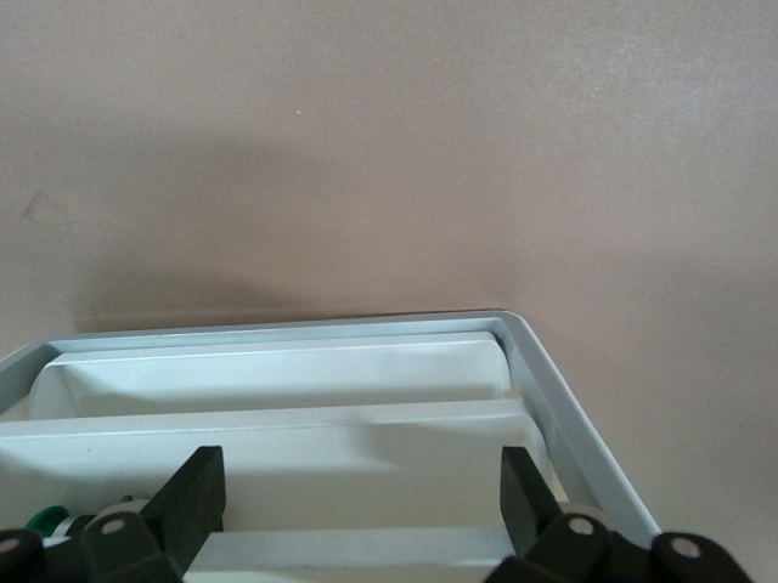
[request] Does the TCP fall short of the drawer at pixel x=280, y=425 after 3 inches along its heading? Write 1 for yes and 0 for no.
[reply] 0
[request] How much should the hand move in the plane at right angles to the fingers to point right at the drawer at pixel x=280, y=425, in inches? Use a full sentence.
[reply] The alignment correction needed for the drawer at pixel x=280, y=425 in the gripper's own frame is 1.4 inches left and 0.3 inches up.
